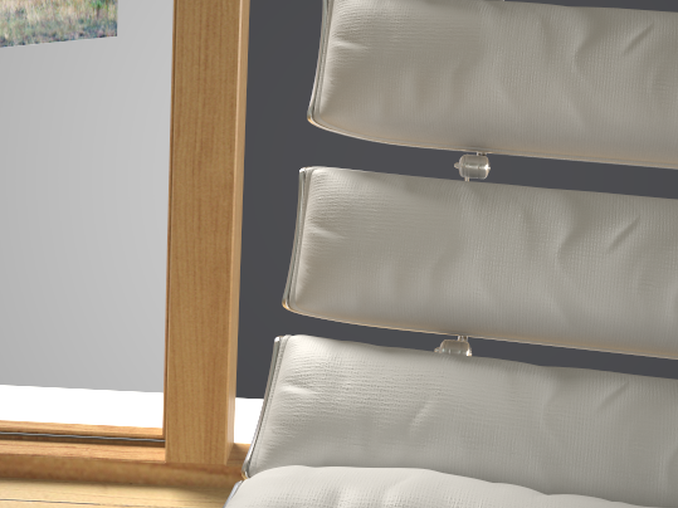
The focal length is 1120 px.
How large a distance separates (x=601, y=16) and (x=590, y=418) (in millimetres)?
322

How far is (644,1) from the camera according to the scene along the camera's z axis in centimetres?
135

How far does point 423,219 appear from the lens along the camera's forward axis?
89 cm

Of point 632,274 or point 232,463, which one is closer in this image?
point 632,274

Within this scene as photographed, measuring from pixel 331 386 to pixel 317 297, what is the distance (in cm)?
8

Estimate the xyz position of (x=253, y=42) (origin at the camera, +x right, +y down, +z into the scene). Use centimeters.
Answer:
(-11, -27, 139)

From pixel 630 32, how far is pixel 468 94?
0.14 m

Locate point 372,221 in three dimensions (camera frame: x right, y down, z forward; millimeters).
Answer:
(27, -26, 901)

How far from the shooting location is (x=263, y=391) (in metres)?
1.51

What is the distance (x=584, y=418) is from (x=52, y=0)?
84.7 ft

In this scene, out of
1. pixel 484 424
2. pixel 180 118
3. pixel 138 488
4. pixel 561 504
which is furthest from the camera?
pixel 138 488

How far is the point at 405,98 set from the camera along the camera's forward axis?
35.9 inches

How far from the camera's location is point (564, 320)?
2.88 ft

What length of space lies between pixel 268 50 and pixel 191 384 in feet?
1.45

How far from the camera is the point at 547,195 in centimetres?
90

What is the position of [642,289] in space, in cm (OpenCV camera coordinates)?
(23, 3, 85)

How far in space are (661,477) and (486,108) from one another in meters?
0.31

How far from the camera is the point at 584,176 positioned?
4.62 feet

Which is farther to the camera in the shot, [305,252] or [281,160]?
[281,160]

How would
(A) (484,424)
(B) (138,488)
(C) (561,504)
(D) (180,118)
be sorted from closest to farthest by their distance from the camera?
(C) (561,504)
(A) (484,424)
(D) (180,118)
(B) (138,488)

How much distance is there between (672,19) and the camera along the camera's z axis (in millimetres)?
880

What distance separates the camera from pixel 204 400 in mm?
1493

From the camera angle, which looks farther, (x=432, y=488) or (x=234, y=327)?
(x=234, y=327)
